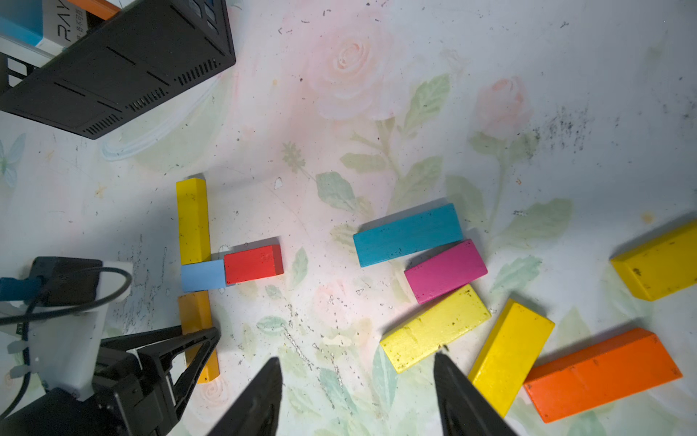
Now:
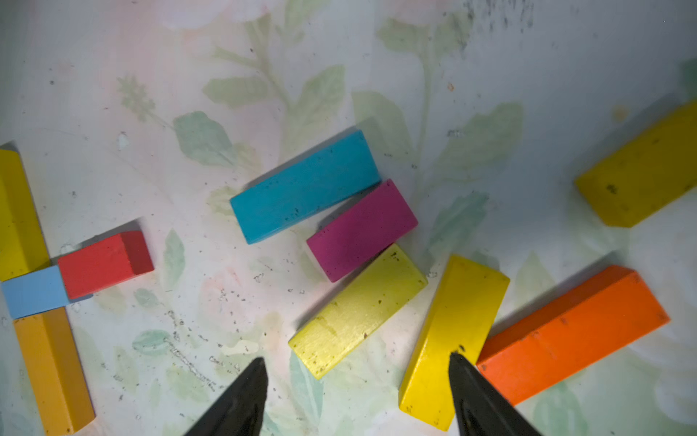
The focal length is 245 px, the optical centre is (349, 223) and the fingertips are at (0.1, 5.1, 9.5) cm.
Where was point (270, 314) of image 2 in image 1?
[364, 319]
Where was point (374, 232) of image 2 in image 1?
[455, 273]
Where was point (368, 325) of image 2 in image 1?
[442, 339]
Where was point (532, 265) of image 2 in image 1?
[573, 317]
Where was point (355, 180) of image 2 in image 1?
[445, 236]
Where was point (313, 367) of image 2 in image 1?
[396, 363]
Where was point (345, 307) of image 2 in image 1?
[426, 323]
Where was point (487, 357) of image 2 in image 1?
[532, 380]
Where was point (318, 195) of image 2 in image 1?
[417, 242]
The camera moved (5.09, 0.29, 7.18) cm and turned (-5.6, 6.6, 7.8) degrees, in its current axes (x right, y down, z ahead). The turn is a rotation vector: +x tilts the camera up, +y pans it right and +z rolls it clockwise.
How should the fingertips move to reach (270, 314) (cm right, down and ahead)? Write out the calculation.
In image 1: (364, 319)
Lens distortion: small
Without the rotation = (364, 319) rotated by (5.6, -6.6, -7.8) degrees = (347, 291)
Shift in x = 347 - 270 = 77 px
Pixels from centre = 347 - 349 = -2 px
Depth = (focal length × move right - pixels from centre × move ahead) / shift = (245 × 5.09 - (-2) × 7.18) / 77 = (1247.05 - (-14.36)) / 77 = 1261.41 / 77 = 16.4 cm
Right of the camera ≈ -5.3 cm
Down from the camera ≈ 5.7 cm
Offset = (right, down, depth) - fingertips = (-5.3, 5.7, 16.4) - (0.1, 5.1, 9.5) = (-5.4, 0.6, 6.9) cm
Would closing now pinch that exact spot? no
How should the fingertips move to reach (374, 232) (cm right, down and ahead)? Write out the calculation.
In image 1: (455, 273)
Lens distortion: small
Without the rotation = (455, 273) rotated by (5.6, -6.6, -7.8) degrees = (426, 235)
Shift in x = 426 - 374 = 52 px
Pixels from centre = 426 - 349 = 77 px
Depth = (focal length × move right - pixels from centre × move ahead) / shift = (245 × 5.09 - 77 × 7.18) / 52 = (1247.05 - 552.86) / 52 = 694.19 / 52 = 13.3 cm
Right of the camera = (x - centre x) × depth / focal length = (374 - 349) × 13.3 / 245 = 1.4 cm
Down from the camera = (y - centre y) × depth / focal length = (232 - 223) × 13.3 / 245 = 0.5 cm
Offset = (right, down, depth) - fingertips = (1.4, 0.5, 13.3) - (0.1, 5.1, 9.5) = (1.3, -4.6, 3.8) cm
Would closing now pinch that exact spot? no
